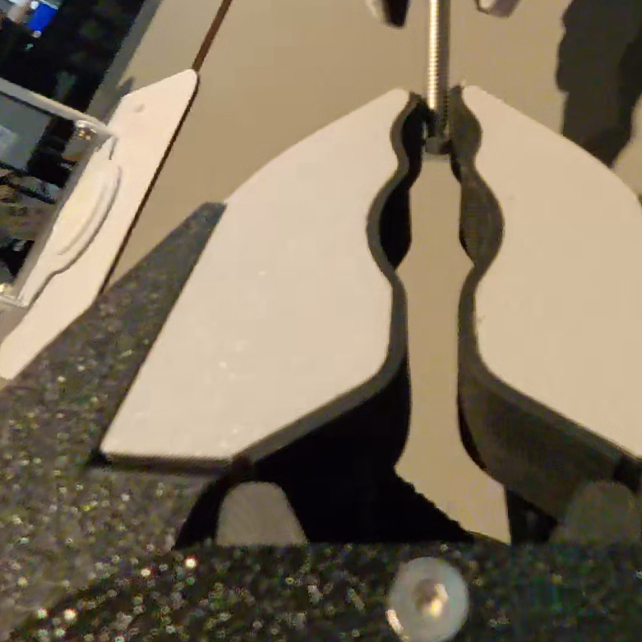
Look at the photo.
> Now determine: the spot at pixel (117, 485) or the silver threaded bolt seen at (439, 49), which is farther from the camera? Answer in a sentence.
Between the spot at pixel (117, 485) and the silver threaded bolt seen at (439, 49), the one lying at greater depth is the silver threaded bolt seen at (439, 49).
> Between the spot at pixel (62, 31) and the spot at pixel (150, 616), what's closest to the camera? Answer in a sentence.
Comparing the spot at pixel (62, 31) and the spot at pixel (150, 616), the smaller distance from the camera belongs to the spot at pixel (150, 616).
> how far away is the spot at pixel (615, 508) from the camera in this shot
Answer in a sentence.
The camera's distance to the spot at pixel (615, 508) comes out to 6.2 centimeters.
> Need depth of the spot at pixel (6, 627) from the camera. Answer in a sentence.
The spot at pixel (6, 627) sits 6.4 centimeters from the camera.
> Report the depth value at the spot at pixel (629, 467). Answer in a sentence.
From where the picture was taken, the spot at pixel (629, 467) is about 6.5 centimeters away.
> How far is the spot at pixel (85, 370) from me, looking through this camera? Answer in a sentence.
The camera is separated from the spot at pixel (85, 370) by 8.1 centimeters.
> Please estimate how far the spot at pixel (117, 485) lies from the silver threaded bolt seen at (439, 49). Answer in a sentence.
The direct distance between the spot at pixel (117, 485) and the silver threaded bolt seen at (439, 49) works out to 10.1 centimeters.
